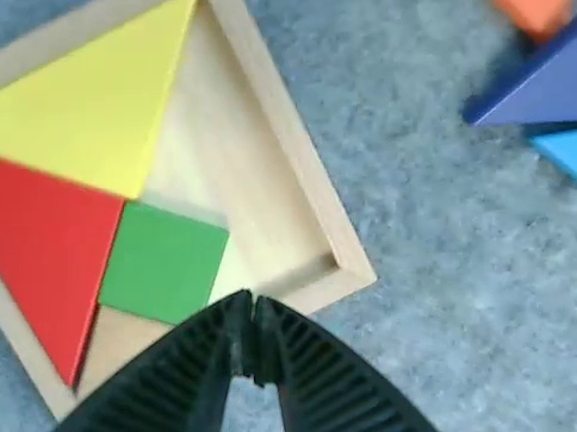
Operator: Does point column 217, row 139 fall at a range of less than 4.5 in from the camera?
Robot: No.
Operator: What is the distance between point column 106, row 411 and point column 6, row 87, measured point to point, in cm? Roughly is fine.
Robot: 12
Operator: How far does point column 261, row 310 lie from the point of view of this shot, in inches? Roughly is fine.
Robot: 5
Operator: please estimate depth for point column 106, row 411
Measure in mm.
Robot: 86
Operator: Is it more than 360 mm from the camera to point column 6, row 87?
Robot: No.
